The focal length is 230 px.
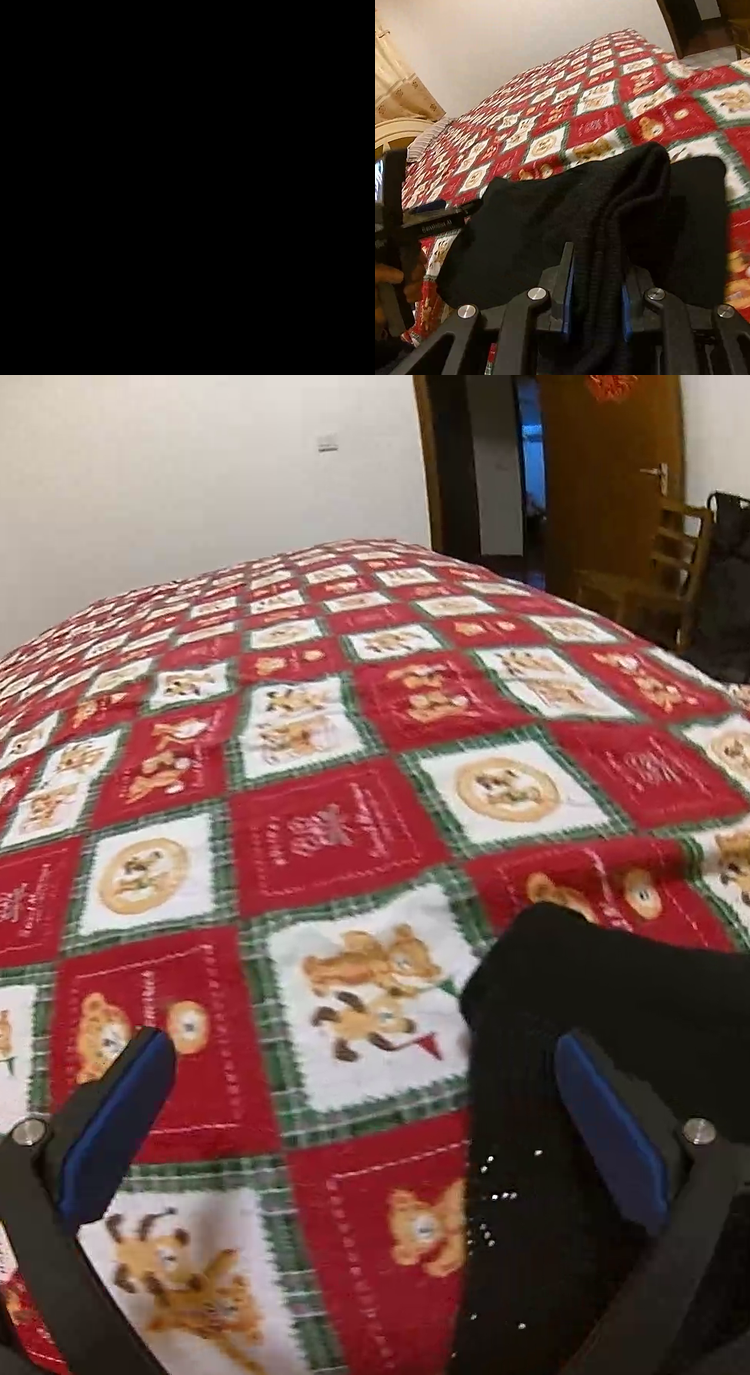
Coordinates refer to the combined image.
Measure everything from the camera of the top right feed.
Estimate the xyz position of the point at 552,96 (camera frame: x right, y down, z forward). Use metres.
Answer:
(-0.033, -0.257, 0.621)

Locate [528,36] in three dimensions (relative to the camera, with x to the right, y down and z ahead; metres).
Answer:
(-0.397, -1.538, 1.991)

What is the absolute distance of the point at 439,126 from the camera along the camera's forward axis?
1.741 metres

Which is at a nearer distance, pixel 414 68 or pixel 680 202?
pixel 680 202

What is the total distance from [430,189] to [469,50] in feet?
6.963

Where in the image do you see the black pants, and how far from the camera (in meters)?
(591, 205), 0.116 meters

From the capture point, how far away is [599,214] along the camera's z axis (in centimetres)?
11.0

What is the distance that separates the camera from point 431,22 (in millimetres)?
1817

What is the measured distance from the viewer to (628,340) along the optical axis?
63mm

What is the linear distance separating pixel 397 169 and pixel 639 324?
25.0 cm

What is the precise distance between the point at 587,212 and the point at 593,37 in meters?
2.411

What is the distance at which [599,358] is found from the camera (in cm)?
7.6

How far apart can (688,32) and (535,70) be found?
114.43 inches

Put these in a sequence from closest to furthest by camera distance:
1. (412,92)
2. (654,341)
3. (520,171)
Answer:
(654,341) < (520,171) < (412,92)

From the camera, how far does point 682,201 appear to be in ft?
0.469

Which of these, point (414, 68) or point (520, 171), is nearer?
point (520, 171)

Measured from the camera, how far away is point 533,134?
1.539 ft

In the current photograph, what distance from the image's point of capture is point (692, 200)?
0.460 ft
